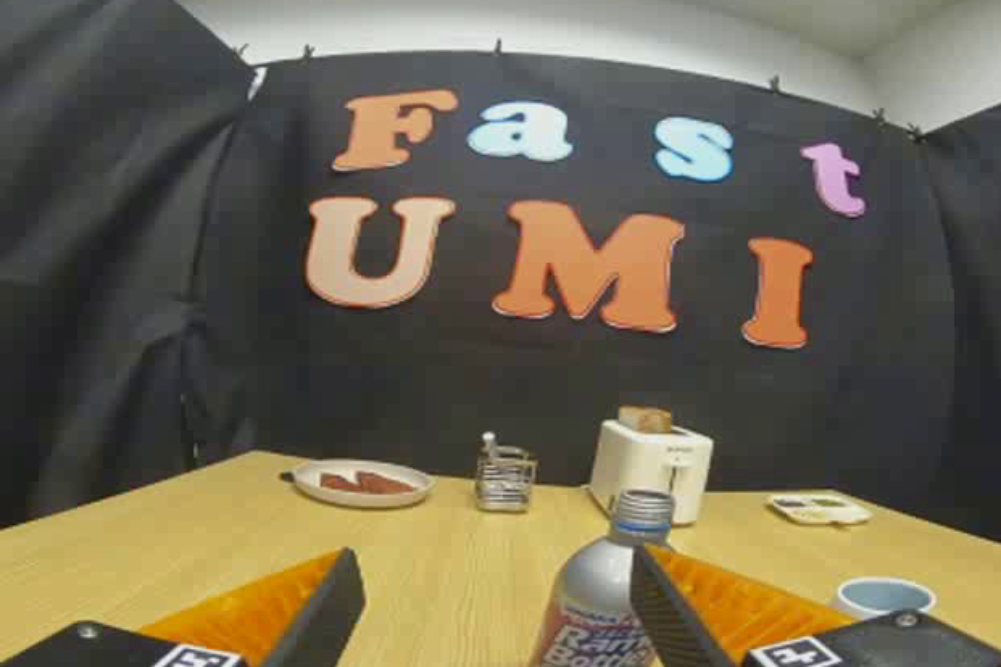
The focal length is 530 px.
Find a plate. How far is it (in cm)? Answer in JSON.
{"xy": [345, 468], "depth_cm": 77.6}
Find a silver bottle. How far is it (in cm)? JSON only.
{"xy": [589, 661], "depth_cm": 20.8}
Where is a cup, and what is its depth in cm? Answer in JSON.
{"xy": [869, 596], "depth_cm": 24.7}
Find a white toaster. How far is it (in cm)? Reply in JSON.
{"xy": [639, 459], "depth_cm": 61.0}
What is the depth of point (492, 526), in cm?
61.1
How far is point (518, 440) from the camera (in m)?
0.846
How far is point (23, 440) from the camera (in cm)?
58.8
